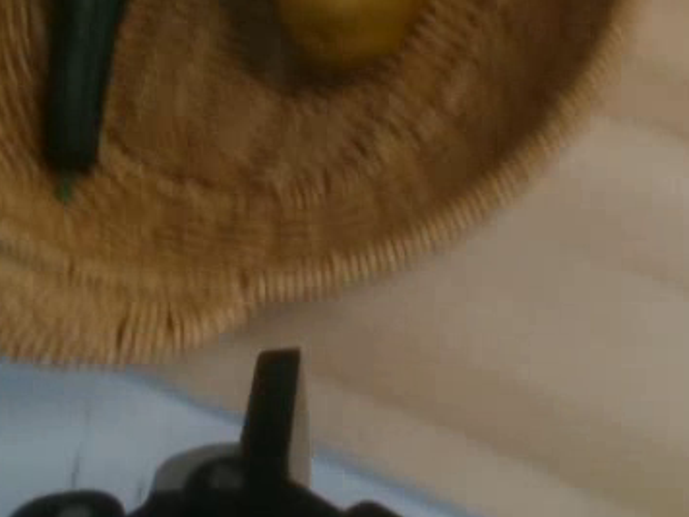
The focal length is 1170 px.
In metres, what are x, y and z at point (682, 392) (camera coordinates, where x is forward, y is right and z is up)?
(0.408, 0.116, -0.046)

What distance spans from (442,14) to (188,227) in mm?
120

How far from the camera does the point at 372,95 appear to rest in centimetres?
42.0

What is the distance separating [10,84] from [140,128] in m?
0.05

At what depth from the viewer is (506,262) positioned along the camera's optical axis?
0.42m

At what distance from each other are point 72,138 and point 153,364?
8.4 centimetres

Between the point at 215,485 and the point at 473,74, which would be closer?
the point at 215,485

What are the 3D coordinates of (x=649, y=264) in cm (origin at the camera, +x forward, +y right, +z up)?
(41.8, 10.8, -0.2)

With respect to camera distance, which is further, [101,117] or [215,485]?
[101,117]

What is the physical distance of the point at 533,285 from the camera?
16.44 inches

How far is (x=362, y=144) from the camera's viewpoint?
0.41 meters

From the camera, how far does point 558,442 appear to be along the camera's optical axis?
40.6 cm

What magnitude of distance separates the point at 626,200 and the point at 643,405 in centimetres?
7.3

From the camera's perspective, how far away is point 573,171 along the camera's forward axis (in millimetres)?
426

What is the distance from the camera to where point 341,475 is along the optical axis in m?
0.41

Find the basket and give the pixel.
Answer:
[225,268]

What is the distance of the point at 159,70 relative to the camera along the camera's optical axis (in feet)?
1.40
